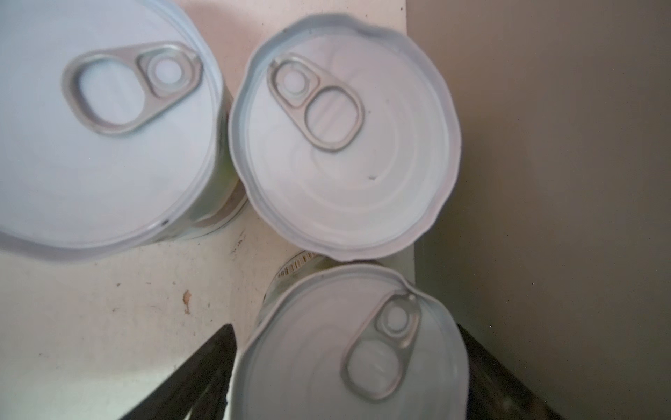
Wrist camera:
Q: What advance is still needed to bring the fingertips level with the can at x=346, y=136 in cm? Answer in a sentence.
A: Projected onto the approach axis, the distance from the fingertips to the can at x=346, y=136 comes to 1.6 cm.
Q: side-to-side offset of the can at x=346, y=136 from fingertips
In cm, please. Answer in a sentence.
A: The off-center distance of the can at x=346, y=136 from the gripper centerline is 0.4 cm to the right.
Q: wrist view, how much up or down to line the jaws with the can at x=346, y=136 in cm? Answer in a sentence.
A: The up/down offset of the can at x=346, y=136 from the tool axis, in the end effector's frame, is 7.2 cm up.
